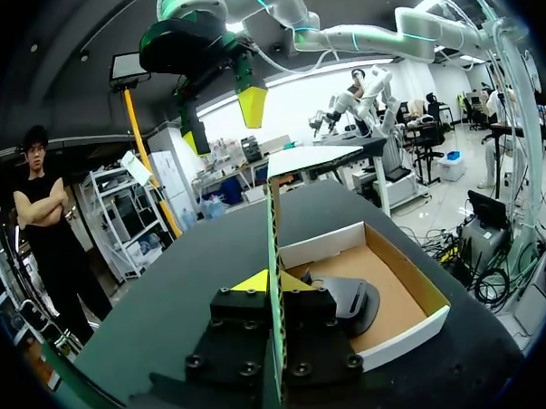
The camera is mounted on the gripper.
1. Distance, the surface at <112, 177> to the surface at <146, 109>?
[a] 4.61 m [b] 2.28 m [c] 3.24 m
b
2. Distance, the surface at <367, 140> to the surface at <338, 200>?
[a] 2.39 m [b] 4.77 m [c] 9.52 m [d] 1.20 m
d
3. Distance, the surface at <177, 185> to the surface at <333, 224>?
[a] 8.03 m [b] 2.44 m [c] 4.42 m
c
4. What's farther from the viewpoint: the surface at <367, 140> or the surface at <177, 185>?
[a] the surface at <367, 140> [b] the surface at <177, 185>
b
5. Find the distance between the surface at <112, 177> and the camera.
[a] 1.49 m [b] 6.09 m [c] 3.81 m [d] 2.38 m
d
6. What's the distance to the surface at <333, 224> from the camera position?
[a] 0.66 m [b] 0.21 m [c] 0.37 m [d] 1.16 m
c
